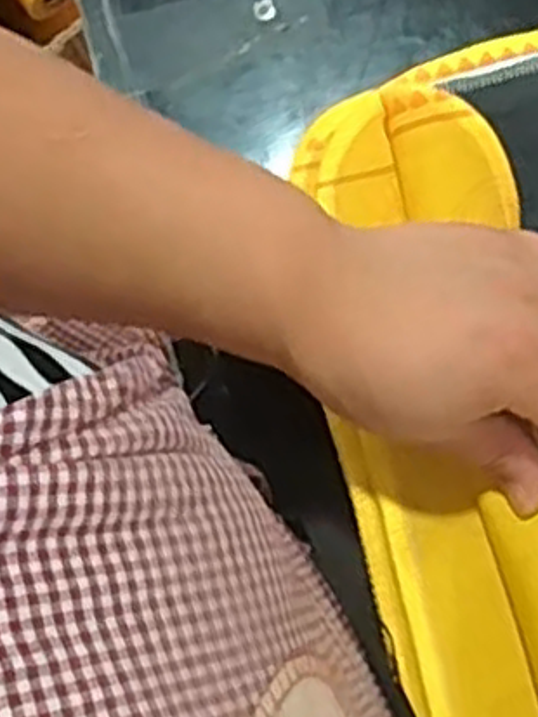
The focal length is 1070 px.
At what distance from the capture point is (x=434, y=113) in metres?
0.42

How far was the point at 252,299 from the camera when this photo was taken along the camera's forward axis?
0.36 m

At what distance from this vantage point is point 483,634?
40.9 cm

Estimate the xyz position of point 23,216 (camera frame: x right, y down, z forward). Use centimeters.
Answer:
(-7.6, -4.5, 34.8)

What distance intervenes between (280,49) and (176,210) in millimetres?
197

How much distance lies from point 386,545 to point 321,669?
0.16 meters

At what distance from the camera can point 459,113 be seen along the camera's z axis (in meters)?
0.42

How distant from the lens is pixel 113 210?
0.36 metres

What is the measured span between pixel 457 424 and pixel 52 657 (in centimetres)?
20.9

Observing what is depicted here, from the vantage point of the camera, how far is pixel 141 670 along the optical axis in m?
0.21

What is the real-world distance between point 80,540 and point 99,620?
0.051 ft

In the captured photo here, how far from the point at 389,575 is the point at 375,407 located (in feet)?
0.26

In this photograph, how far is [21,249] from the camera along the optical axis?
349 mm

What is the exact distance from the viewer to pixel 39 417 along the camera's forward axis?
21.3cm

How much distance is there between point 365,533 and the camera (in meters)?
0.42

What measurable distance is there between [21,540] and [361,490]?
240 millimetres

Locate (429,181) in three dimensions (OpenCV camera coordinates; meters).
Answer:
(0.066, -0.073, 0.432)

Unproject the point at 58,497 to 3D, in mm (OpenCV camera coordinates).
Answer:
(-39, 26, 210)
